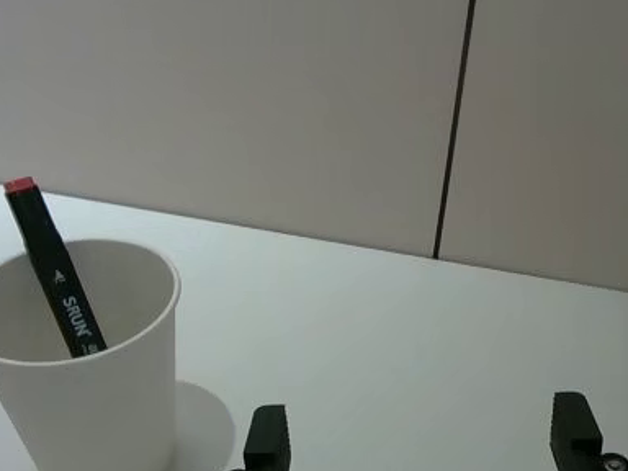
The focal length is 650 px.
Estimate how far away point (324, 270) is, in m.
0.509
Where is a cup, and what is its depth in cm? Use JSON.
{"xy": [74, 385], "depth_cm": 25.4}
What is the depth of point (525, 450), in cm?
38.7
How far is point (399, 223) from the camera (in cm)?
52.2
